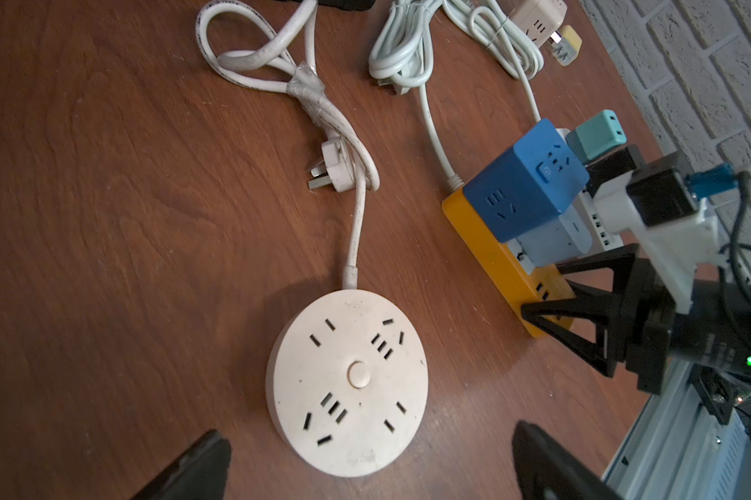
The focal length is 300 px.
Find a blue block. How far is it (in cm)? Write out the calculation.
Location: (529, 184)
Edge pixels: (502, 153), (552, 218)
Size in the image = √((552 - 502)² + (218 - 153)²) = 82 px
Physical size ≈ 5.8 cm
Depth = focal length × physical size / size in the image = 300 × 5.8 / 82 = 21.2 cm
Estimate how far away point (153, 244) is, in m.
0.178
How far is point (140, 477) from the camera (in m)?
0.151
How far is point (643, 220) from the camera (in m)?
0.210
